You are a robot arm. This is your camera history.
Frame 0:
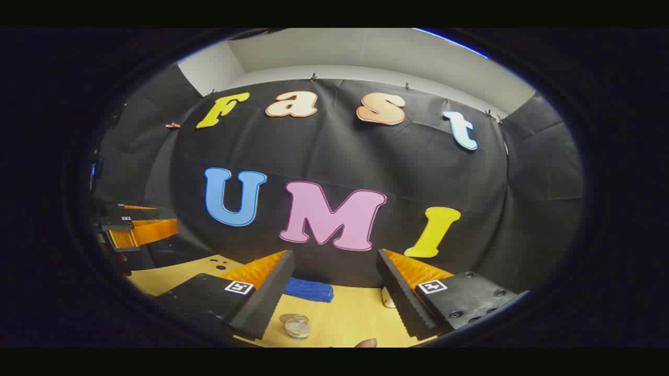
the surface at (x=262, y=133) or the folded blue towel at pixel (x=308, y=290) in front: the surface at (x=262, y=133)
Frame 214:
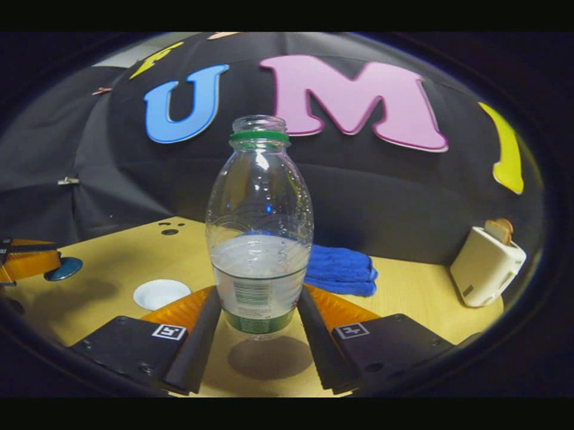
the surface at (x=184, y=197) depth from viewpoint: 53.8 cm
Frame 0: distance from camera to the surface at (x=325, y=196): 56.3 cm
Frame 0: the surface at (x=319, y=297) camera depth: 60.6 cm
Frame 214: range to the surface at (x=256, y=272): 9.2 cm
